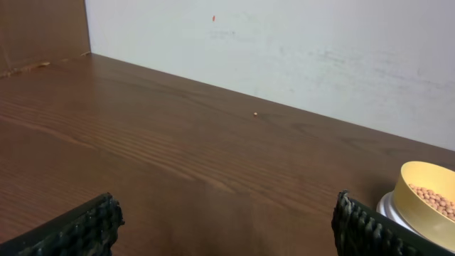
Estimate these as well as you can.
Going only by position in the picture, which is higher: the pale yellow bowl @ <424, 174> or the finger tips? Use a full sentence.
In the picture, the pale yellow bowl @ <424, 174> appears higher than the finger tips.
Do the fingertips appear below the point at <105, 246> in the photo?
No.
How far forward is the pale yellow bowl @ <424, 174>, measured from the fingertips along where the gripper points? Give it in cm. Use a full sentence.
The forward offset of the pale yellow bowl @ <424, 174> from the gripper's fingertips along the gripper's pointing direction is 18.2 cm.
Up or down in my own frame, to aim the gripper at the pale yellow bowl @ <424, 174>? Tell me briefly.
Move down.
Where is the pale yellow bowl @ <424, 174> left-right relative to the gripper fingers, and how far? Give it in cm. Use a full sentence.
The left-right offset of the pale yellow bowl @ <424, 174> with respect to the end effector is 26.5 cm to the right.
